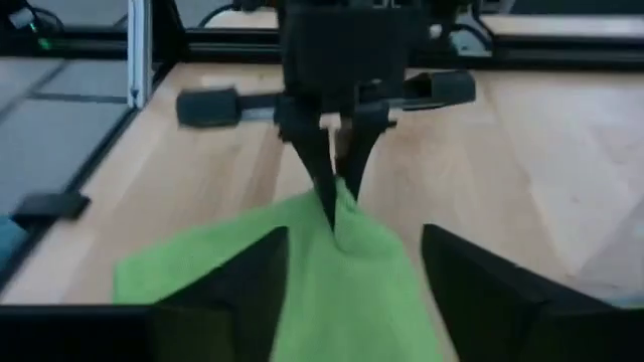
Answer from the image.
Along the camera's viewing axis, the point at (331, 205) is 22.2cm out.
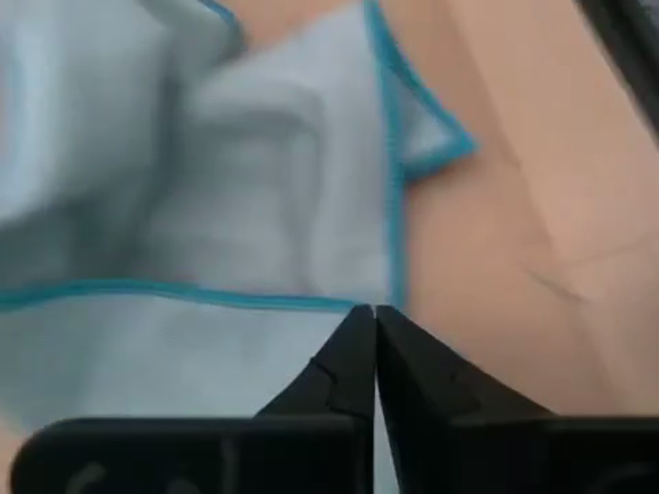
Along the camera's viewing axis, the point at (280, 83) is 18.9cm out.
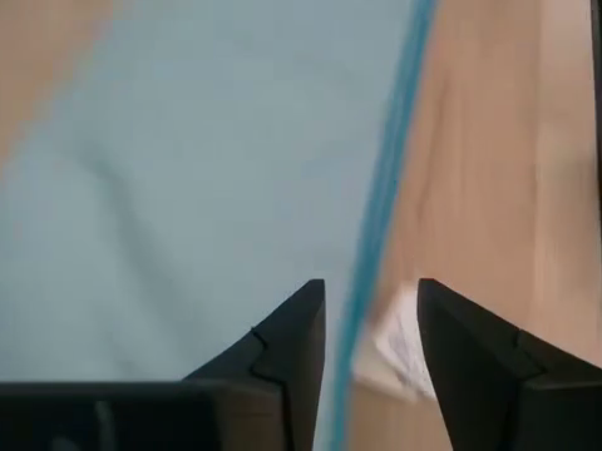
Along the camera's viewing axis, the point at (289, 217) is 20.0cm out.
